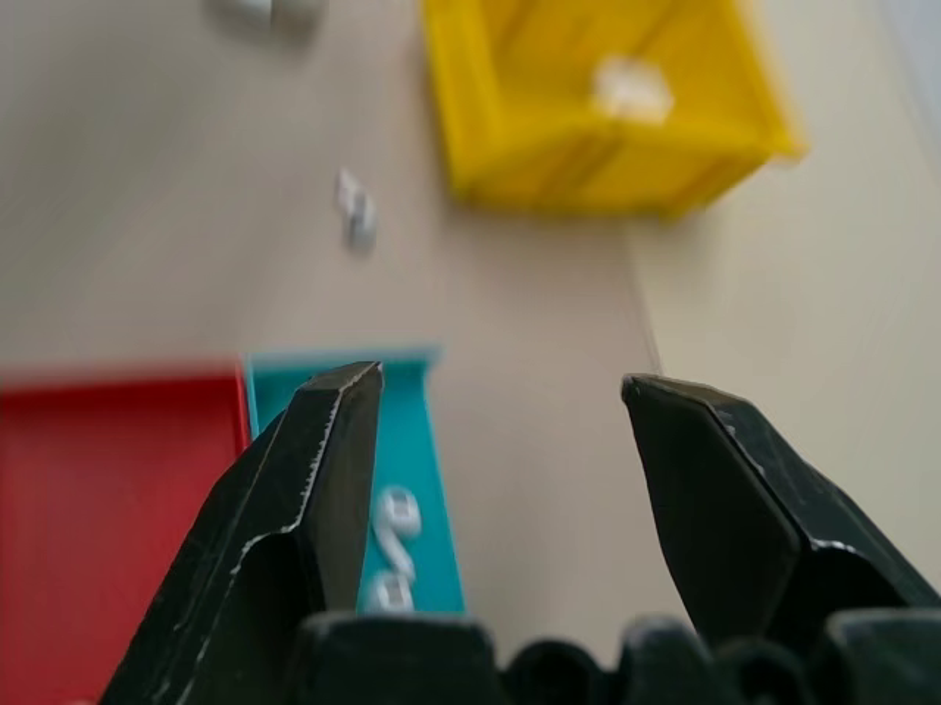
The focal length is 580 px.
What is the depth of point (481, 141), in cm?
25.3
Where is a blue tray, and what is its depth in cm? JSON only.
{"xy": [416, 476], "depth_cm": 21.2}
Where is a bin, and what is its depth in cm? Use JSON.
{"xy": [534, 143], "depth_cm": 24.1}
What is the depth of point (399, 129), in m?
0.272
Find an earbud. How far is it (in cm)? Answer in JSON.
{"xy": [397, 517], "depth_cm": 20.2}
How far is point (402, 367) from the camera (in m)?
0.231
